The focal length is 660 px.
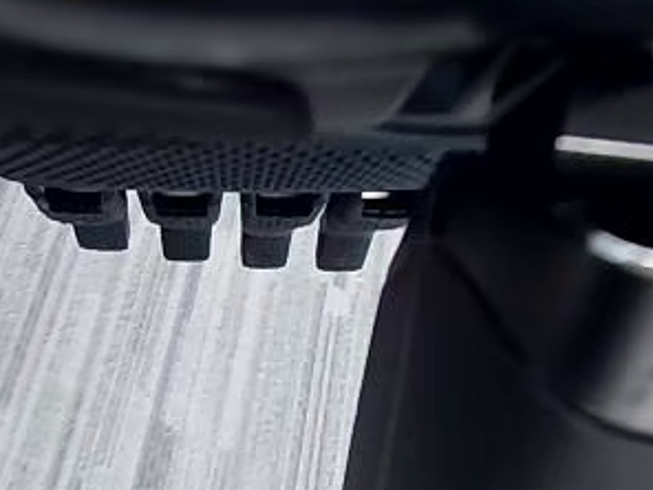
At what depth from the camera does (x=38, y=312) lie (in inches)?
24.77

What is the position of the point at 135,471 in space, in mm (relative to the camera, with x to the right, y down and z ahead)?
(-190, 226, 621)

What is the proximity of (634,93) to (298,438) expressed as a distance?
2.440ft

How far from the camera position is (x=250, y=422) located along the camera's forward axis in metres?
0.722

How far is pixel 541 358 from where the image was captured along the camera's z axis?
0.140ft

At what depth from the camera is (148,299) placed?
2.328ft

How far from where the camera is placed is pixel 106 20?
0.043 m

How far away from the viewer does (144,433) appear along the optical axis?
2.107 feet

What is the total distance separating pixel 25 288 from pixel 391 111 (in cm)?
66.0

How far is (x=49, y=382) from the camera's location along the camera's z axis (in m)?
0.607

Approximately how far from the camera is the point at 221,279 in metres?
0.779

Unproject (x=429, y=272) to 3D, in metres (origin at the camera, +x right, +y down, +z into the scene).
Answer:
(0.008, 0.002, 0.051)

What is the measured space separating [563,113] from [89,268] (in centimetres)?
69.0

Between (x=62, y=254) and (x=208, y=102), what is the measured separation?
0.679 meters

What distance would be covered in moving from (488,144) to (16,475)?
2.043 ft

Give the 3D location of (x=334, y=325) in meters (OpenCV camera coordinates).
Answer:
(0.010, 0.104, 0.851)

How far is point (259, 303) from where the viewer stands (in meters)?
0.796

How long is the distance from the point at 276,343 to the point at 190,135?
75.0 cm
